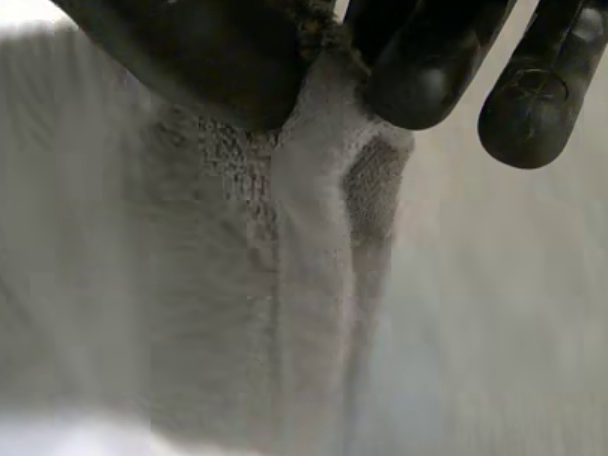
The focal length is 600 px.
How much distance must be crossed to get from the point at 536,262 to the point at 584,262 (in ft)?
0.15

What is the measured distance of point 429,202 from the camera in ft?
1.99

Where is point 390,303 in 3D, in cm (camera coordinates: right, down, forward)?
(9.8, 8.3, 67.2)

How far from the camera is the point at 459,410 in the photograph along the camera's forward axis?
27.87 inches

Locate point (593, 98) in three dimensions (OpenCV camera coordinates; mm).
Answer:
(263, -117, 514)

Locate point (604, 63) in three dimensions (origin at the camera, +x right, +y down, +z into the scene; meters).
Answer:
(0.266, -0.145, 0.499)

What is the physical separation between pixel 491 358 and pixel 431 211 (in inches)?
7.43

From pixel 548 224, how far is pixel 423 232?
0.12 meters

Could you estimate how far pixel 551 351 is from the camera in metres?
0.64

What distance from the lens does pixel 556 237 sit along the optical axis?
0.58 m

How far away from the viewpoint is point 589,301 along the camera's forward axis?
0.60m

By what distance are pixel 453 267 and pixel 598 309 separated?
0.500 feet

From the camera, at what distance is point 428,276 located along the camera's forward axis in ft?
2.11

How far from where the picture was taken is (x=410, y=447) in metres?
0.76

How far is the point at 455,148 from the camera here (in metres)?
0.57

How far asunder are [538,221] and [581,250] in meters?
0.05

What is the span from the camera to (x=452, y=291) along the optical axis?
642 millimetres

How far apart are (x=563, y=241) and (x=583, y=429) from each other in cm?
23.7
